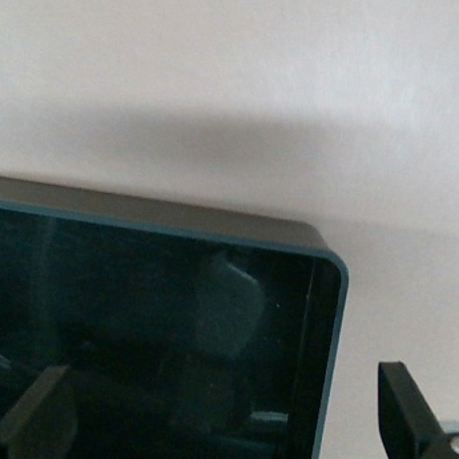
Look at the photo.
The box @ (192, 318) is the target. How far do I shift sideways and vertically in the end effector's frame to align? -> 3.4 cm left and 5.1 cm down.
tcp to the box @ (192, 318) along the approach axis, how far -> 17.6 cm forward.
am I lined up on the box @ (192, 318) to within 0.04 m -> no
